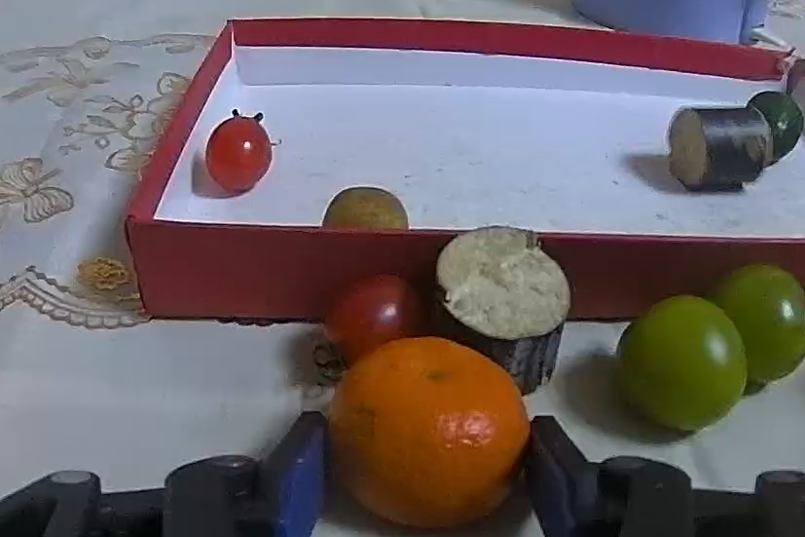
With y measured upward from the image's bottom edge, which of the cherry tomato near [237, 153] or the green fruit near [681, 356] comes first when sorting by y descending?
The cherry tomato.
Splitting the image down the middle and listing items per half, on which half's list, left or right, does the green fruit near [681, 356] not appear?
Left.
If an object at the centre and the green fruit near [681, 356] were listed from right to left, would the green fruit near [681, 356] be listed after or before the centre object?
Before.
With two side-by-side cameras at this spot, which would have the smaller pixel offset between views: the green fruit near [681, 356] or the cherry tomato near [237, 153]?
The cherry tomato.
If the true camera distance of the green fruit near [681, 356] were mistakenly recorded as the distance of the cherry tomato near [237, 153], would the recorded value for the cherry tomato near [237, 153] be too low or too high?
Too low.
Suppose the gripper picks items starting from the bottom of the frame and working up. Which of the green fruit near [681, 356] or the cherry tomato near [237, 153] does it pick second?
The cherry tomato.
